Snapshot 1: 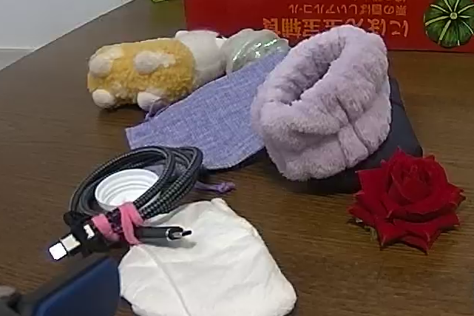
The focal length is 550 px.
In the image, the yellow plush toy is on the left.
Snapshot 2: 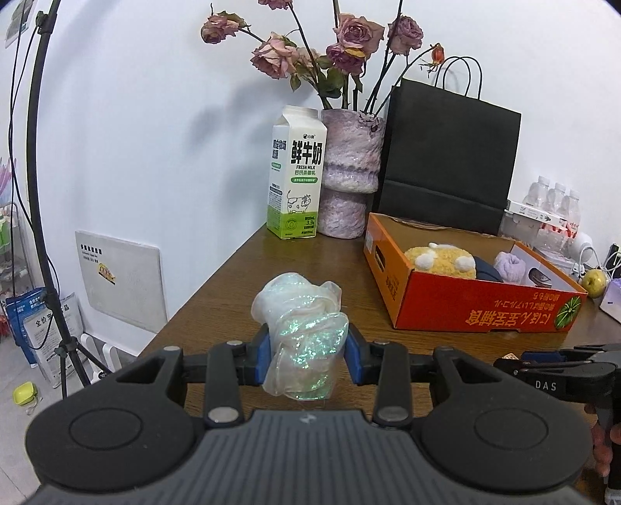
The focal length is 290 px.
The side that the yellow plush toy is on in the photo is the right.
